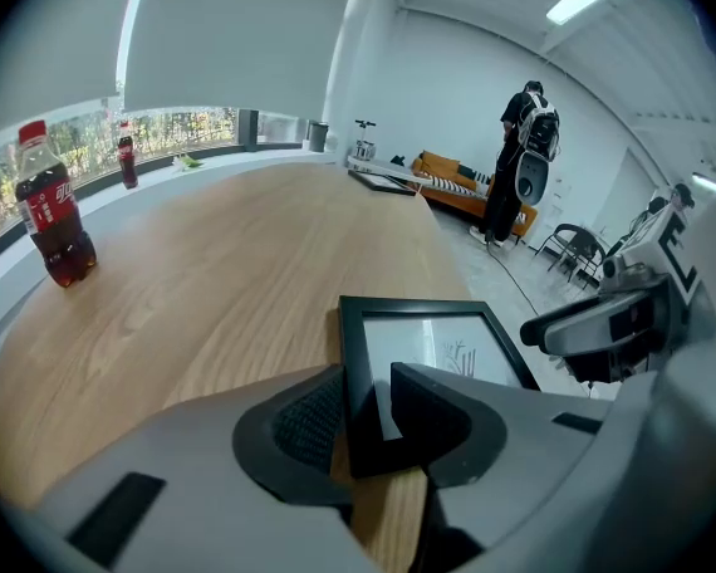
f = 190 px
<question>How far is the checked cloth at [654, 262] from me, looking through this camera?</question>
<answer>I can't tell, because I don't see any checked cloth.</answer>
<question>I need to know: is the table at [215, 293] over 50 millimeters from the camera? (yes/no)</question>
<answer>yes</answer>
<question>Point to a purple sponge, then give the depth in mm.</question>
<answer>This image doesn't seem to have a purple sponge in it.</answer>
<question>the spot at pixel [269, 180] further from lens than the spot at pixel [278, 268]
(yes/no)</question>
<answer>yes</answer>
<question>Compute the depth of the spot at pixel [288, 138] in camera coordinates.</question>
<answer>Maybe 1429 millimeters.</answer>
